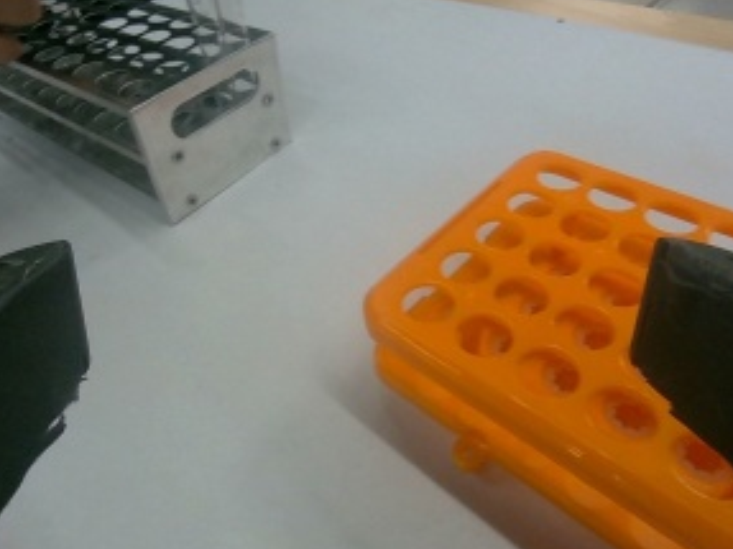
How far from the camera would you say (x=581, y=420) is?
0.530ft

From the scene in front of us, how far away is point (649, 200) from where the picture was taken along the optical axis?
225mm

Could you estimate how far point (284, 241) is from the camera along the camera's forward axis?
29.6 centimetres

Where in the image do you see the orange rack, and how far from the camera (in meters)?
[573, 292], 0.194 meters

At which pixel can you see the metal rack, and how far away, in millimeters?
[164,98], 273 millimeters

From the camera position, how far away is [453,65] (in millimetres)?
417

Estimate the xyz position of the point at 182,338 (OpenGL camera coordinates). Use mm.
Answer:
(-86, -30, -254)

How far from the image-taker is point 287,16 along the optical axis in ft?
1.678

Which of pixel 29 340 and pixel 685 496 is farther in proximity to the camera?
pixel 685 496

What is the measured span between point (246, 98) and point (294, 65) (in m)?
0.139

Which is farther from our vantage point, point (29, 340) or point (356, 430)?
point (356, 430)

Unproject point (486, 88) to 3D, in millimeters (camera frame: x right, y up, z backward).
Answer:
(82, 130, -391)

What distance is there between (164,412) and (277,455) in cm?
5.4

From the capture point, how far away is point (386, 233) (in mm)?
294

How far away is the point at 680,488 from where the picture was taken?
147mm

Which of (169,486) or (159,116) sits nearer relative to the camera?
(169,486)

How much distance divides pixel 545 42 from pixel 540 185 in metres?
0.250

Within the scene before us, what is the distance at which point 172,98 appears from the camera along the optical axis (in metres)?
0.276
